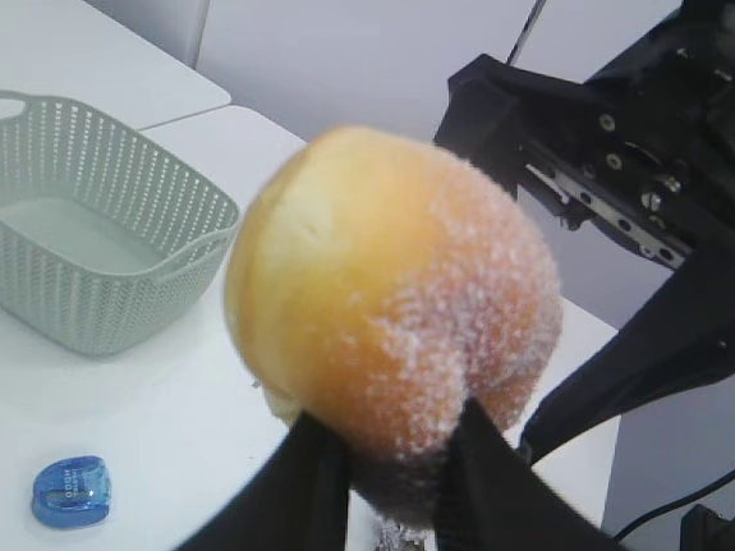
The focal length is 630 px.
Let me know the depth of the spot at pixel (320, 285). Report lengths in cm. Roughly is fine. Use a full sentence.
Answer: The distance from the camera to the spot at pixel (320, 285) is 10 cm.
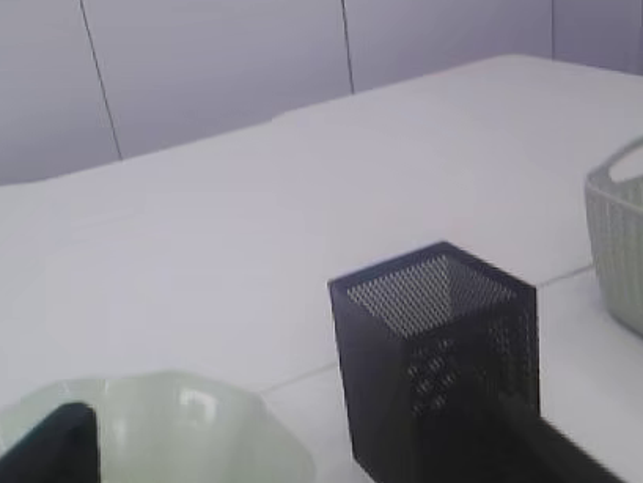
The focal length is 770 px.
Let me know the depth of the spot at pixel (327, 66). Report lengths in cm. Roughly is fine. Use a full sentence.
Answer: The distance from the camera to the spot at pixel (327, 66) is 111 cm.
